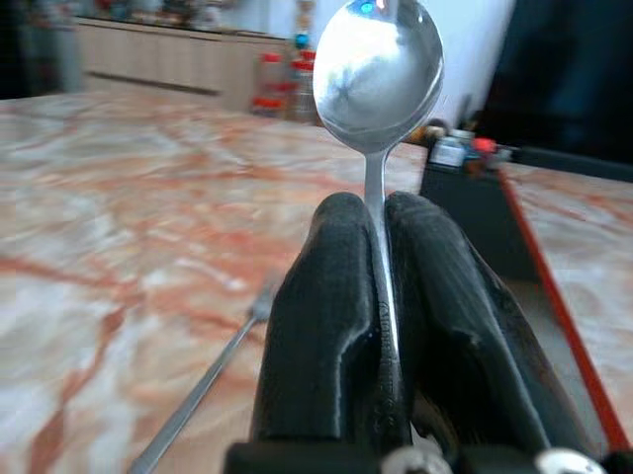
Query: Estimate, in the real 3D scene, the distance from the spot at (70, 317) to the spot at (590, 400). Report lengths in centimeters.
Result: I'd say 39.1 centimeters.
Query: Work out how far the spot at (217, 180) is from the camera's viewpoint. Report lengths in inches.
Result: That's 22.9 inches.
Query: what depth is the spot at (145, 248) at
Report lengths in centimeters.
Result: 39.5 centimeters or so.
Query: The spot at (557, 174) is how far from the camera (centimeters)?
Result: I'd say 87.6 centimeters.
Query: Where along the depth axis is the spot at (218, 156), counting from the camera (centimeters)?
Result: The spot at (218, 156) sits about 69.7 centimeters away.
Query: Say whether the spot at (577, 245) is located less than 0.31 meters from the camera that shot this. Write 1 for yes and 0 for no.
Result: 0
